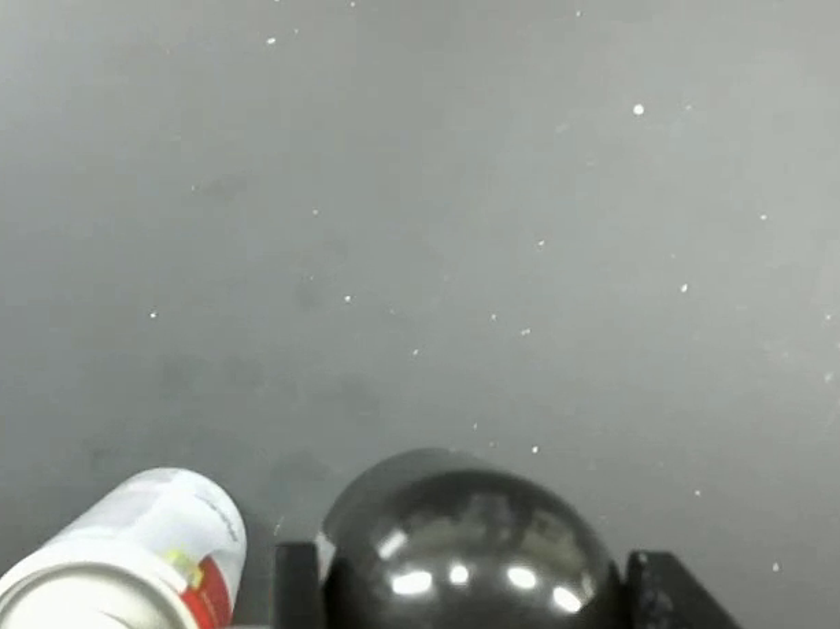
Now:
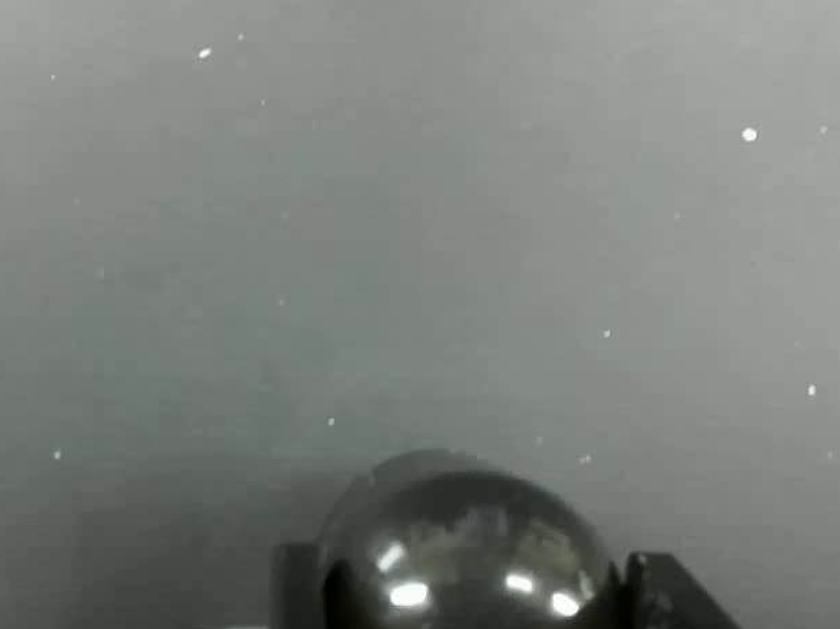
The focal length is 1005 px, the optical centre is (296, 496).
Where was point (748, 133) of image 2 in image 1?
[638, 107]
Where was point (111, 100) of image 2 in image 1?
[206, 68]
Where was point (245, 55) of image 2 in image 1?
[298, 42]
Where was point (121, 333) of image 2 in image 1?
[203, 229]
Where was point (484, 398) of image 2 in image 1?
[455, 285]
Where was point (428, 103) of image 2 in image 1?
[421, 78]
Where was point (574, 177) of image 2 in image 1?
[519, 132]
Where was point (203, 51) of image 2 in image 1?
[270, 38]
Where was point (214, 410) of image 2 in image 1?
[265, 287]
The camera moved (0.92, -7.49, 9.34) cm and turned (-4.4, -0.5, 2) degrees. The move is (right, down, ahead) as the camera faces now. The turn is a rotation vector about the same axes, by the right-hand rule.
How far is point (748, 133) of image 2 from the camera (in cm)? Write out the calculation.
In image 1: (638, 107)
Lens distortion: small
Corrected for the turn = (638, 107) rotated by (4.4, 0.5, -2) degrees = (644, 2)
Shift in y = 2 - 133 = -131 px
Pixels from centre = 2 - 496 = -494 px
Depth = (focal length · move down - pixels from centre · move ahead) / shift = (1005 · (-7.49) - (-494) · 9.34) / (-131) = (-7527.45 - (-4613.96)) / (-131) = -2913.49 / (-131) = 22.2 cm
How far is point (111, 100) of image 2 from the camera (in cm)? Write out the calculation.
In image 1: (206, 68)
Lens distortion: small
Corrected for the turn = (206, 68) rotated by (4.4, 0.5, -2) degrees = (195, -23)
Shift in y = -23 - 100 = -123 px
Pixels from centre = -23 - 496 = -519 px
Depth = (focal length · move down - pixels from centre · move ahead) / shift = (1005 · (-7.49) - (-519) · 9.34) / (-123) = (-7527.45 - (-4847.46)) / (-123) = -2679.99 / (-123) = 21.8 cm
